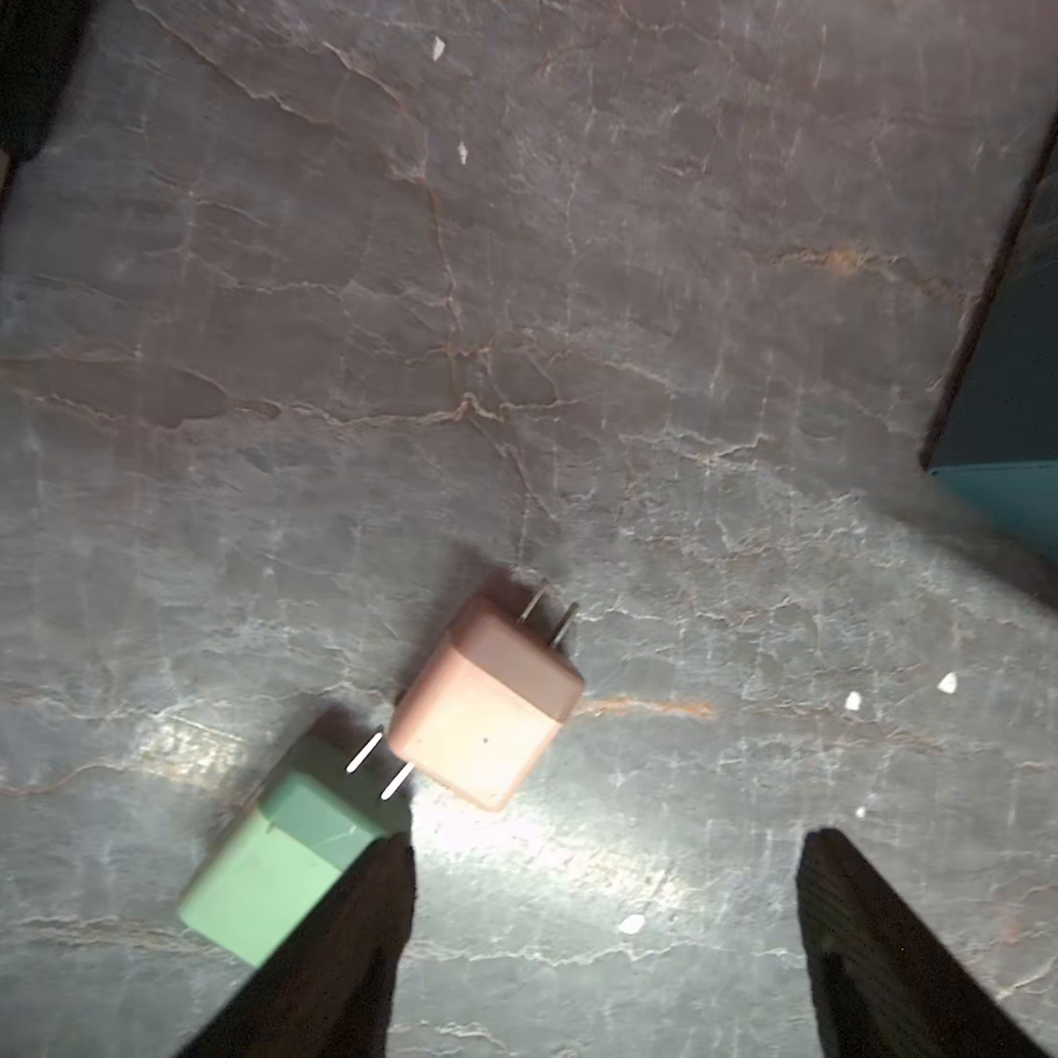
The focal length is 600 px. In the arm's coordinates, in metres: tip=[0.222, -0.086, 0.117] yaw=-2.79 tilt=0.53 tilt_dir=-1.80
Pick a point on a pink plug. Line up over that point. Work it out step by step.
Pink plug: at (490, 714)
Spot straight below the gripper: (520, 699)
Offset right in the picture ≈ -0.009 m
Offset up in the picture ≈ -0.003 m
Picture right, in the arm's axes = (cos(yaw), sin(yaw)) = (cos(-2.79), sin(-2.79)) = (-0.939, -0.344)
Picture up, in the arm's axes = (-sin(yaw), cos(yaw)) = (0.344, -0.939)
Move = offset right * picture right + offset up * picture up = -0.009 * (-0.939, -0.344) + (-0.003) * (0.344, -0.939) = (0.007, 0.006) m
New position = tip + move = (0.222, -0.086) + (0.007, 0.006) = (0.229, -0.080) m
Length of the move = sqrt(0.007^2 + 0.006^2) = 0.009 m
Lined up to begin with (within 0.02 m)? 0.009 < 0.02, so yes
